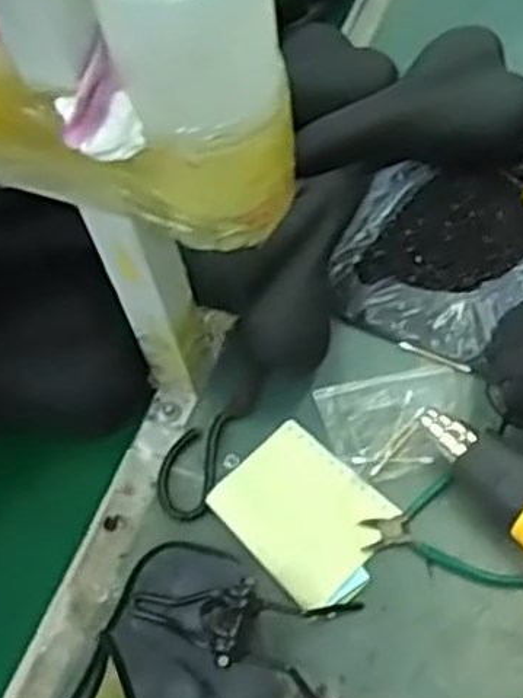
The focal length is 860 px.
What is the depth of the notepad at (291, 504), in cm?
75.5
